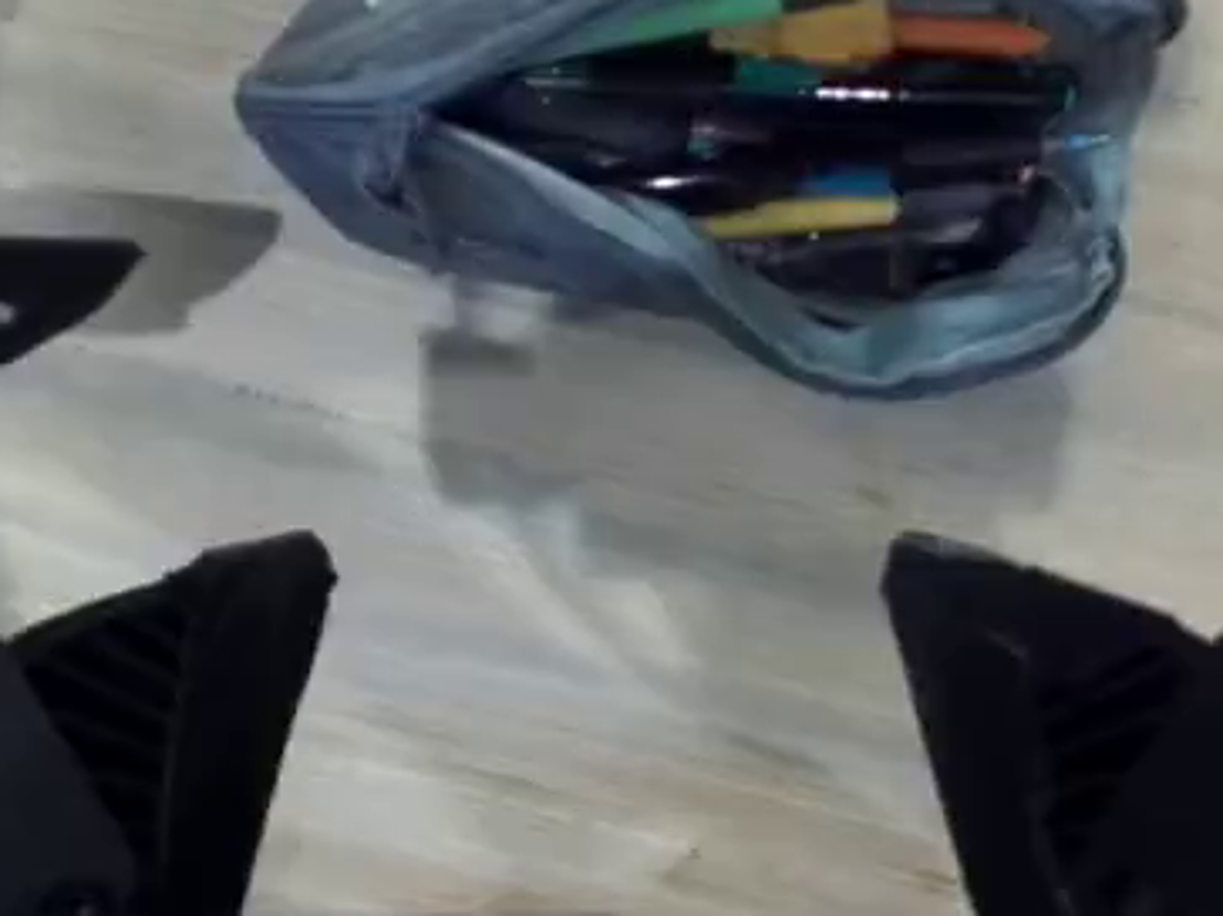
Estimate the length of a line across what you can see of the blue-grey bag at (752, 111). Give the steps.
Physical size ≈ 22.3 cm
Endpoints: (304, 5), (1131, 201)
Size in the image = √((1131 - 304)² + (201 - 5)²) = 850 px
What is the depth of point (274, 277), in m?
0.382
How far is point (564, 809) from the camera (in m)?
0.425
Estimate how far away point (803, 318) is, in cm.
30.3
